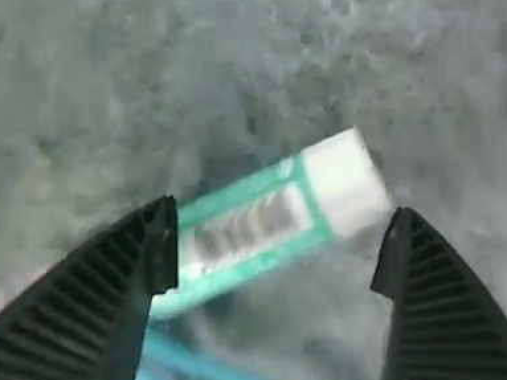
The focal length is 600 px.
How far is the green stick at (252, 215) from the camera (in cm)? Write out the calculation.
Real size ~ 2.0 cm
Edges: (237, 181), (275, 267)
Size in pixels = sqrt((275 - 237)**2 + (267 - 181)**2) = 94 px
Depth = focal length * real size / size in pixels = 600 * 2.0 / 94 = 12.8 cm
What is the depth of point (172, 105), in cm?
13.9
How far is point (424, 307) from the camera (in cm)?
9.7
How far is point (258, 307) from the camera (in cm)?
14.2
